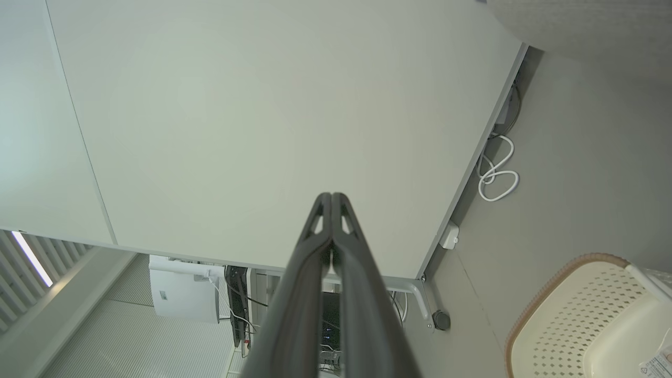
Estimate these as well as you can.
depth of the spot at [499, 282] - 67.3 cm
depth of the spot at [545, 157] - 58.3 cm
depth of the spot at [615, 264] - 29.7 cm
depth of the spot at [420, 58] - 61.3 cm
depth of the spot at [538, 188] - 59.1 cm
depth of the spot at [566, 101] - 54.3 cm
